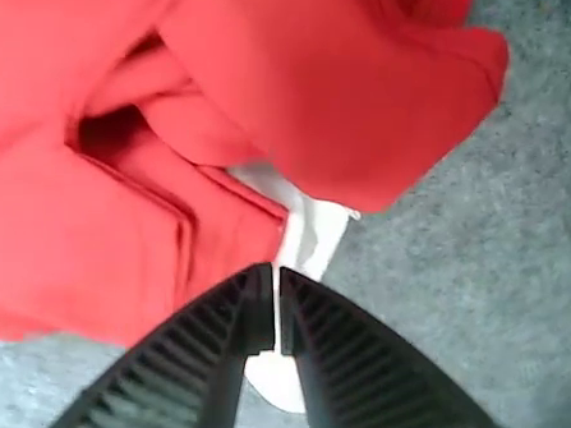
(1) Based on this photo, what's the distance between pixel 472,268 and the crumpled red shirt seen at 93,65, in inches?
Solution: That's roughly 6.4 in.
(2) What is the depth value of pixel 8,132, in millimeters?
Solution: That's 161 mm.
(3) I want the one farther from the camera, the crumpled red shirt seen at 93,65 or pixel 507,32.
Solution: Pixel 507,32 is the more distant one.
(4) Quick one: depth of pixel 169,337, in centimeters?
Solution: Looks like 10.5 cm.
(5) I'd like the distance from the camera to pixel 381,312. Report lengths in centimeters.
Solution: It's about 24.4 cm away.
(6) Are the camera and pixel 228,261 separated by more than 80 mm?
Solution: yes
